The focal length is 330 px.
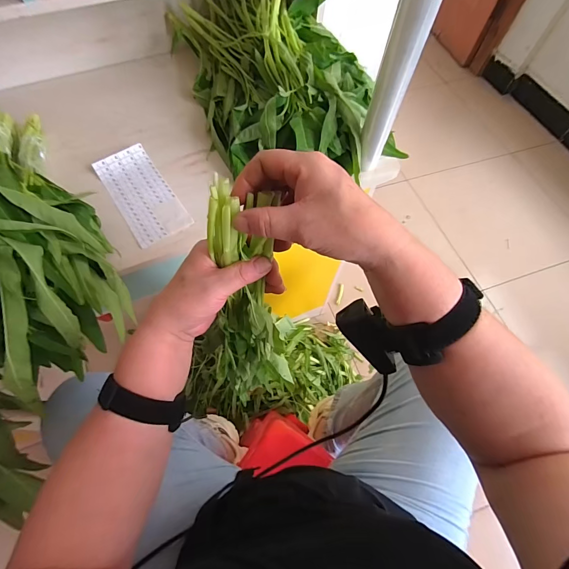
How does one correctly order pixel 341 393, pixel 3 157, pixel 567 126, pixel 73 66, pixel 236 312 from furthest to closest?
pixel 567 126 > pixel 341 393 > pixel 73 66 > pixel 3 157 > pixel 236 312

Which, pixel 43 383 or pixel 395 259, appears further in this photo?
pixel 43 383

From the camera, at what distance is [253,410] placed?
100.9cm

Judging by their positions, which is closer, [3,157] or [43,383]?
[3,157]

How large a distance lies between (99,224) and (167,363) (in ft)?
0.982

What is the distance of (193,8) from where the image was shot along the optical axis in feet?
1.998

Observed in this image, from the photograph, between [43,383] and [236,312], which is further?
[43,383]

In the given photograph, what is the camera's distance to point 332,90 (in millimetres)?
505

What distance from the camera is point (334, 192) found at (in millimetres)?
227

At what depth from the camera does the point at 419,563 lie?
8.62 inches

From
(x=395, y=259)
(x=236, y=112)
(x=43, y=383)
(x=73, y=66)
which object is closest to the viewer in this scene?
(x=395, y=259)

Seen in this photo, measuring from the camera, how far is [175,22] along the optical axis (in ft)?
2.048

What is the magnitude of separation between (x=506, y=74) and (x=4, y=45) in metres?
2.240

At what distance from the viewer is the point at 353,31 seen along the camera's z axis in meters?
1.191

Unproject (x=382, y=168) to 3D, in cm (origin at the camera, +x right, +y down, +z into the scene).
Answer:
(16.8, -20.1, 56.7)

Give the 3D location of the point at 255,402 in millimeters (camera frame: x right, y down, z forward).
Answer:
(-89, 351, 1007)

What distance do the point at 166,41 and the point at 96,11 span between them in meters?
0.127

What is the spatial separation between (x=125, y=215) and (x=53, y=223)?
126mm

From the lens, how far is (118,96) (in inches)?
25.48

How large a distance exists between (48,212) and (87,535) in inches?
12.84

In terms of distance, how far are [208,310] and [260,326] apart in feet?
0.193

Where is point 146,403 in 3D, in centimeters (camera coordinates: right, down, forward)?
(-12.4, 10.6, 29.7)

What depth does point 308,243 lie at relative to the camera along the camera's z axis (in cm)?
23.7
